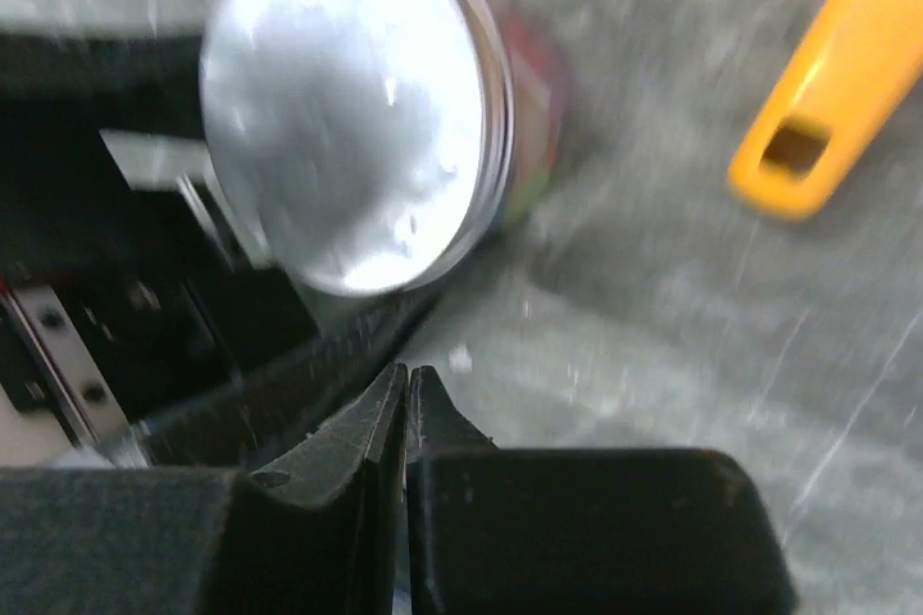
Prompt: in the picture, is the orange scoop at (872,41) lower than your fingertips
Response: No.

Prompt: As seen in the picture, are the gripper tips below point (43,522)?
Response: No.

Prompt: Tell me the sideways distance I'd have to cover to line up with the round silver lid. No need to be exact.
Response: Probably 14mm to the left.

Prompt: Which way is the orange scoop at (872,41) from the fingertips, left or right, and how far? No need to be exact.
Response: I'd say 91mm to the right.

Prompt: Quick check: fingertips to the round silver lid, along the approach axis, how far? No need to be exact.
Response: Roughly 30mm.

